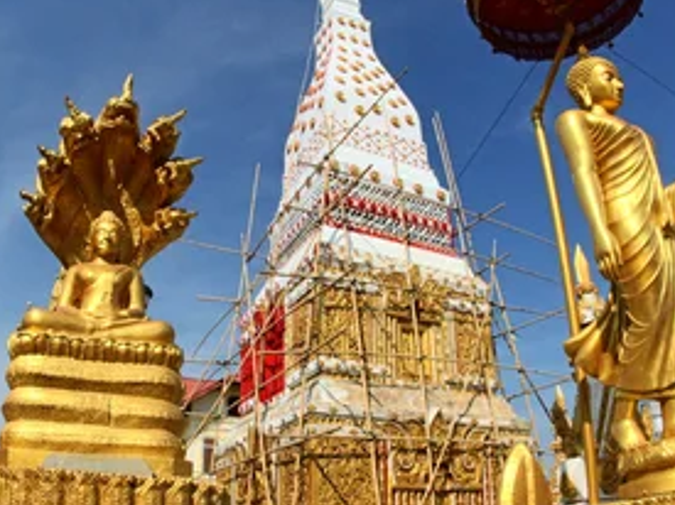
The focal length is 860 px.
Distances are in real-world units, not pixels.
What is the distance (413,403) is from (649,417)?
34.2 feet

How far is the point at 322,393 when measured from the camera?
53.6ft

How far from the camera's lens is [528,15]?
784cm

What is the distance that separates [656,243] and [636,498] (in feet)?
5.82

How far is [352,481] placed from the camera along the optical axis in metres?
15.7

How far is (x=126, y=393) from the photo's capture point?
402 cm

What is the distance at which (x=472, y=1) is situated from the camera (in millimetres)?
7535

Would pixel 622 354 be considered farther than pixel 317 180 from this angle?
No

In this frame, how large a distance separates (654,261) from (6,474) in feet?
15.2

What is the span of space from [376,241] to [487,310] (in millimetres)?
2960

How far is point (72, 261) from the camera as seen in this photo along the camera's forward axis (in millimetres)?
4972

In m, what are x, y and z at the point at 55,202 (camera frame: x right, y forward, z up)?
(-1.63, 4.92, 0.29)

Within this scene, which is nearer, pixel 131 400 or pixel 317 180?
pixel 131 400

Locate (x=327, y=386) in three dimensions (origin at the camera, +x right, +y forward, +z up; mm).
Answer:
(-200, 16467, -2584)

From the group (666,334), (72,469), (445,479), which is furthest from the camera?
(445,479)

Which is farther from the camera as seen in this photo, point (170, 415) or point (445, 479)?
point (445, 479)

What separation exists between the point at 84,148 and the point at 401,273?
14325 mm

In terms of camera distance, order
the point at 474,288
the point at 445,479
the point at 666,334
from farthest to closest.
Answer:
the point at 474,288 → the point at 445,479 → the point at 666,334

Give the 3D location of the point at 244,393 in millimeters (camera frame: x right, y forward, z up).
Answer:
(-2262, 20487, -3411)

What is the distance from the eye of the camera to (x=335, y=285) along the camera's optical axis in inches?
695

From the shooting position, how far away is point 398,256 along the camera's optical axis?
19398 millimetres

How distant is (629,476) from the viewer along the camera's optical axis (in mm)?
5994

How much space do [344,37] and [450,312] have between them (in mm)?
8659
